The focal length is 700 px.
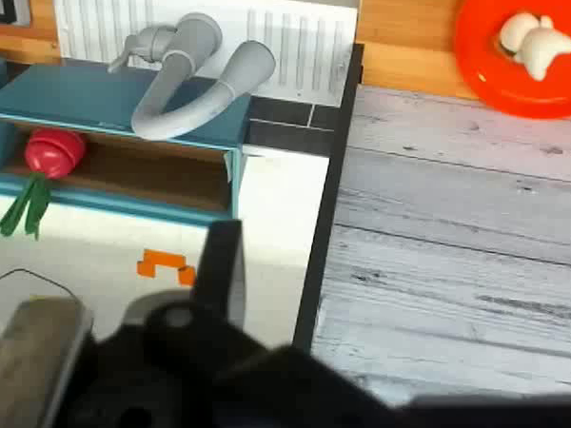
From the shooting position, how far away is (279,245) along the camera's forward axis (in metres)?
0.91

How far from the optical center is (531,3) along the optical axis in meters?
0.64

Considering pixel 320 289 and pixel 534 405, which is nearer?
pixel 534 405

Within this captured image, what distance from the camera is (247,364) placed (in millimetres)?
96

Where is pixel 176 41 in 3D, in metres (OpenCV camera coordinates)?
(-0.113, -0.180, 0.721)

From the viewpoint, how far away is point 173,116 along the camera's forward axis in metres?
0.60

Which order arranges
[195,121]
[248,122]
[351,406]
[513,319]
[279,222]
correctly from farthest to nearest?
[279,222] → [248,122] → [195,121] → [513,319] → [351,406]

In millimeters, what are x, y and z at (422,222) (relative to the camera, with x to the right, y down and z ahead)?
(113, 6, 571)

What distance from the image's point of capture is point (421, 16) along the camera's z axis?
2.226ft

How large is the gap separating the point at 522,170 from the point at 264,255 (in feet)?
1.29

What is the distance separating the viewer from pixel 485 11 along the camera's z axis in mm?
650

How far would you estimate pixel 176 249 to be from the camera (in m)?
1.80

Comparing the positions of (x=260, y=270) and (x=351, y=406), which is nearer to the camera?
(x=351, y=406)

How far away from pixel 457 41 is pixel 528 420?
62.7 centimetres

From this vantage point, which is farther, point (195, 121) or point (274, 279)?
point (274, 279)

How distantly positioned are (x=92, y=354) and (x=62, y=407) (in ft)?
0.06

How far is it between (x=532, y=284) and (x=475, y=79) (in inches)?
9.87

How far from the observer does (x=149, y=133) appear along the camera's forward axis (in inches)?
23.36

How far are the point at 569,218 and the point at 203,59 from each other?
396 mm

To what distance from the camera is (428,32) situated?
27.02 inches

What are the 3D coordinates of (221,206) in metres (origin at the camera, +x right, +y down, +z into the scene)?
(-0.066, -0.008, 0.728)

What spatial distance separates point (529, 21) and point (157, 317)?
60.8cm

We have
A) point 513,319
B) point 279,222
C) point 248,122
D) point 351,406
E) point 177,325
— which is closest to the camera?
point 351,406
